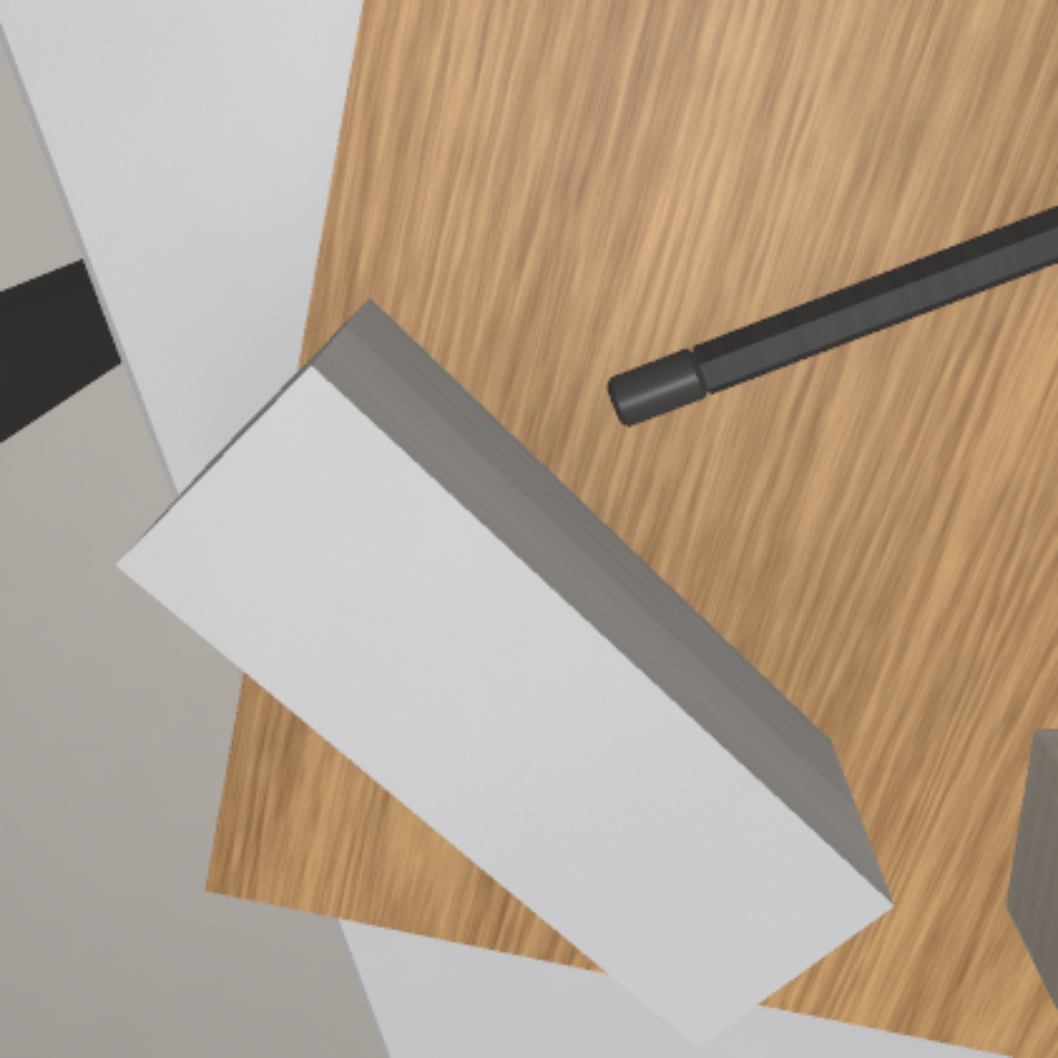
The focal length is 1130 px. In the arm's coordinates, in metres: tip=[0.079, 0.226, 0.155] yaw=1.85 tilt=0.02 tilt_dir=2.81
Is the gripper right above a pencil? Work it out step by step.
Pencil: at (993, 260)
Going straight down, the gripper lands at: (517, 427)
Offset right in the image ≈ 0.073 m
Offset up in the image ≈ 0.028 m
Image right, in the arm's axes = (cos(yaw), sin(yaw)) = (cos(1.85), sin(1.85)) = (-0.276, 0.961)
Image up, in the arm's axes = (-sin(yaw), cos(yaw)) = (-0.961, -0.276)
Move = offset right · image right + offset up · image up = 0.073 · (-0.276, 0.961) + 0.028 · (-0.961, -0.276) = (-0.047, 0.062) m
Goal = tip + move = (0.079, 0.226) + (-0.047, 0.062) = (0.032, 0.288) m
Distance to move = √((-0.047)² + 0.062²) = 0.078 m
Lined up (within 0.02 m)? 0.078 ≥ 0.02, so no
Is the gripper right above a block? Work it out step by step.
Block: at (518, 679)
Going straight down, the gripper lands at: (517, 427)
Offset right in the image ≈ 0.001 m
Offset up in the image ≈ -0.022 m
Image right, in the arm's axes = (cos(yaw), sin(yaw)) = (cos(1.85), sin(1.85)) = (-0.276, 0.961)
Image up, in the arm's axes = (-sin(yaw), cos(yaw)) = (-0.961, -0.276)
Move = offset right · image right + offset up · image up = 0.001 · (-0.276, 0.961) + (-0.022) · (-0.961, -0.276) = (0.021, 0.007) m
Goal = tip + move = (0.079, 0.226) + (0.021, 0.007) = (0.100, 0.233) m
Distance to move = √(0.021² + 0.007²) = 0.022 m
Lined up (within 0.02 m)? 0.022 ≥ 0.02, so no
